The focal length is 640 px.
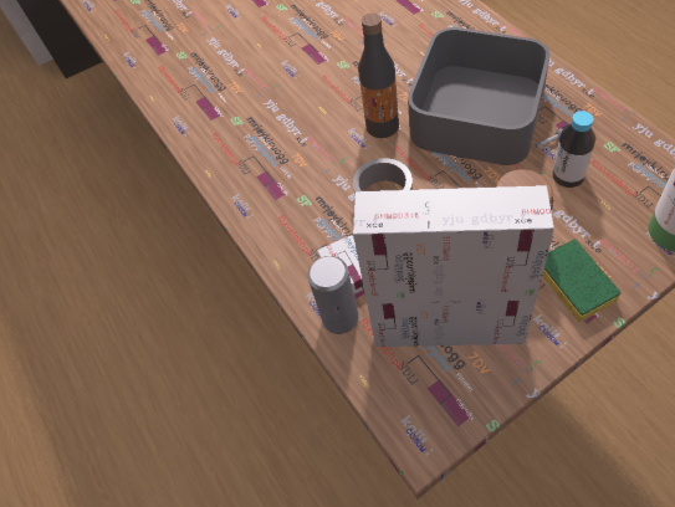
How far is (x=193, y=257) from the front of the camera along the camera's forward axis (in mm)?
2111

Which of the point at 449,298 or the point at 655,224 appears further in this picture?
the point at 655,224

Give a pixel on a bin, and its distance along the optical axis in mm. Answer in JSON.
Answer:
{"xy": [477, 92], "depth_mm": 1149}

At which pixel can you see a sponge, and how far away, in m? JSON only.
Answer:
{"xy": [578, 281], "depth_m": 0.893}

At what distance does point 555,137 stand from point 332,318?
500 mm

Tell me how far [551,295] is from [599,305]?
0.072 meters

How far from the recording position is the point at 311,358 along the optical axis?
1.869m

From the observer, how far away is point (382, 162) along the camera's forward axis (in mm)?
1031

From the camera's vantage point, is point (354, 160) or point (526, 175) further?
point (354, 160)

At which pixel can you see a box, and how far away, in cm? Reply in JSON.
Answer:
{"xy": [451, 262], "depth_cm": 71.3}

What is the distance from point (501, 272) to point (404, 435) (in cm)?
26.3

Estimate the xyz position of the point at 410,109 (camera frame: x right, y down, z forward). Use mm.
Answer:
(121, -237, 1043)

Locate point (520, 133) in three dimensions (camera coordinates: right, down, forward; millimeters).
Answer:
(290, -190, 990)

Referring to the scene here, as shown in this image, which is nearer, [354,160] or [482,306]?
[482,306]

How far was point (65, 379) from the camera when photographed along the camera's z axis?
6.372 ft

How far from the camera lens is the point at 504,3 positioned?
2.607 metres

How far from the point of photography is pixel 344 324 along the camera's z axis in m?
0.907

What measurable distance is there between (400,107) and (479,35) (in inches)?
7.49

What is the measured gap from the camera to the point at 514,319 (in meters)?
0.824

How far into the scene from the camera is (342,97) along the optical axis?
3.902 feet
